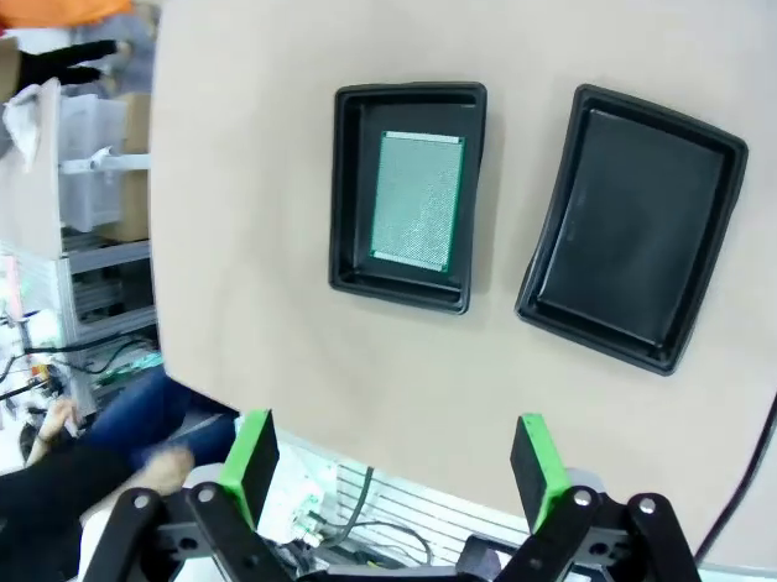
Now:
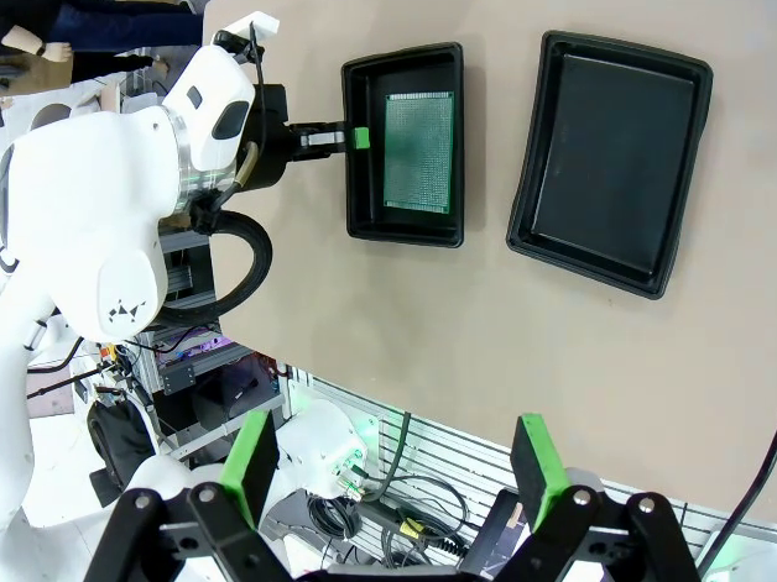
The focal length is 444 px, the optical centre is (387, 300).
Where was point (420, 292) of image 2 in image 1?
[406, 351]
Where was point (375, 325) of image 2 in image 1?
[351, 382]
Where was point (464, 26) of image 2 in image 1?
[481, 64]
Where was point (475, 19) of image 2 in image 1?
[496, 58]
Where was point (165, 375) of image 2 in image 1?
[98, 397]
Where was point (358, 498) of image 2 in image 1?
[316, 543]
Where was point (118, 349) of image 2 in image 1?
[48, 368]
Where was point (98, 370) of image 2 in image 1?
[28, 387]
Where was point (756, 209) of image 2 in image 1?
[768, 287]
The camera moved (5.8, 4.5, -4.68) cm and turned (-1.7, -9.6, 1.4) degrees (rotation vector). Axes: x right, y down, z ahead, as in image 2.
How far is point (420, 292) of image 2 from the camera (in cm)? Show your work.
Match in image 1: (406, 351)
Lens distortion: small
Corrected for the turn = (406, 351) rotated by (1.7, 9.6, -1.4) degrees = (483, 337)
Parallax in x = 483 - 420 = 63 px
Pixels from centre = 483 - 387 = 96 px
Depth = (focal length × move right - pixels from centre × move ahead) / parallax = (444 × 5.8 - 96 × (-4.68)) / 63 = (2575.2 - (-449.28)) / 63 = 3024.48 / 63 = 48.0 cm
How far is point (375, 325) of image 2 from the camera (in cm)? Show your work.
Match in image 1: (351, 382)
Lens distortion: small
Corrected for the turn = (351, 382) rotated by (1.7, 9.6, -1.4) degrees = (427, 368)
Parallax in x = 427 - 375 = 52 px
Pixels from centre = 427 - 387 = 40 px
Depth = (focal length × move right - pixels from centre × move ahead) / parallax = (444 × 5.8 - 40 × (-4.68)) / 52 = (2575.2 - (-187.2)) / 52 = 2762.4 / 52 = 53.1 cm
